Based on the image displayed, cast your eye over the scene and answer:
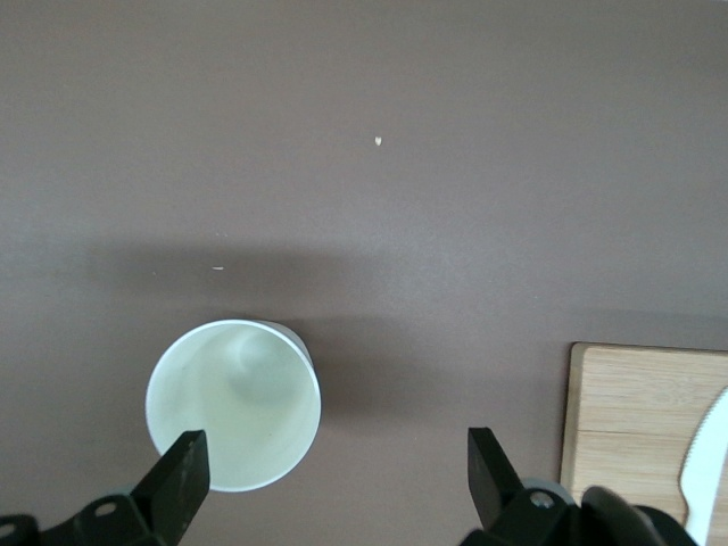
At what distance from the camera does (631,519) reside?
0.094m

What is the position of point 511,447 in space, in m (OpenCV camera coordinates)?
(0.092, 0.110, 0.279)

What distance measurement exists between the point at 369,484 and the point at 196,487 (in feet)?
0.526

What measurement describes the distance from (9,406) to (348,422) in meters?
0.204

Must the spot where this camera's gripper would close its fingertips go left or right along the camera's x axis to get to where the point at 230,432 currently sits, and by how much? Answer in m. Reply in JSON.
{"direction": "left", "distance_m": 0.062}

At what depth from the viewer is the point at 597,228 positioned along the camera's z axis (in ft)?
0.926

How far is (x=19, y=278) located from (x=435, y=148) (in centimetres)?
26.5

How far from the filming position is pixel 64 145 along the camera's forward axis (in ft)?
0.867

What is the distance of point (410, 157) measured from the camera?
0.276m

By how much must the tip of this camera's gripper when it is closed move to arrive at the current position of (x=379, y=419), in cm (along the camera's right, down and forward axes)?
(1.9, 3.0, 11.1)

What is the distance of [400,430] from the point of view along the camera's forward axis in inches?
10.83

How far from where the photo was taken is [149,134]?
0.877ft

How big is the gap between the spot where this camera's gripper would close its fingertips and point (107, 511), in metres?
0.080

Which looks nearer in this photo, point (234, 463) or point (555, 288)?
point (234, 463)

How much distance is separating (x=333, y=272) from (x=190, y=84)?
0.476ft

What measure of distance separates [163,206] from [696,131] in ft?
1.133

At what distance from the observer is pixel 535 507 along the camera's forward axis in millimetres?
100

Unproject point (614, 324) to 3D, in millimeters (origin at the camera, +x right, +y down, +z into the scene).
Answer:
(160, 32, 282)

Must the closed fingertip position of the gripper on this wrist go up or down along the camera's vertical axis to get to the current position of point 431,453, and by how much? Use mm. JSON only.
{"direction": "down", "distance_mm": 53}

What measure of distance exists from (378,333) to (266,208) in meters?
0.104

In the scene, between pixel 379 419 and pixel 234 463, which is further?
pixel 379 419

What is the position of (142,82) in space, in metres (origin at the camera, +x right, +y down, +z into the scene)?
(-0.137, -0.118, 0.267)

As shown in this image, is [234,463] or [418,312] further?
[418,312]

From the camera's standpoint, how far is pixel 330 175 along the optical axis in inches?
10.76

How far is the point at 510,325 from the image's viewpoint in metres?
0.279
